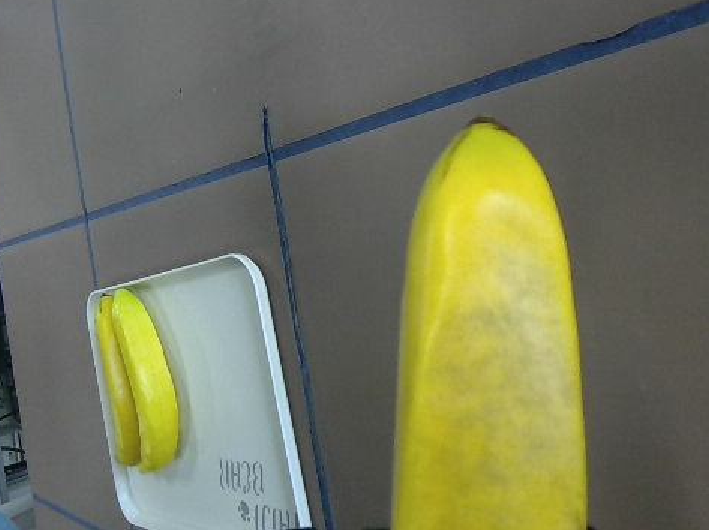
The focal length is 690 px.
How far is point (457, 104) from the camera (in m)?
0.411
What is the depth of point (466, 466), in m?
0.131
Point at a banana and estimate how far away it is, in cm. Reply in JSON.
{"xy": [490, 431], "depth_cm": 13.2}
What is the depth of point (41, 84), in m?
0.897
